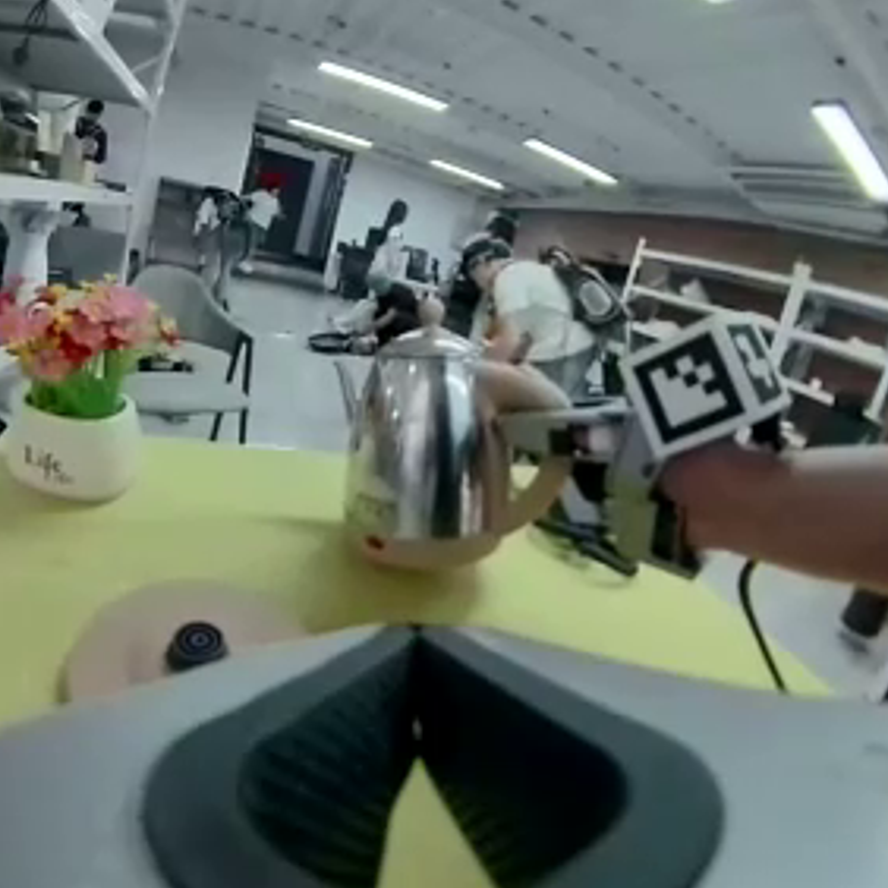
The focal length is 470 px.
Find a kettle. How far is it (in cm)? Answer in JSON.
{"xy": [432, 499], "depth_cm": 36.6}
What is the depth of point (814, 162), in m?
2.965
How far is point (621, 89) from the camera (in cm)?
307.6
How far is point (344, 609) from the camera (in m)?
0.361
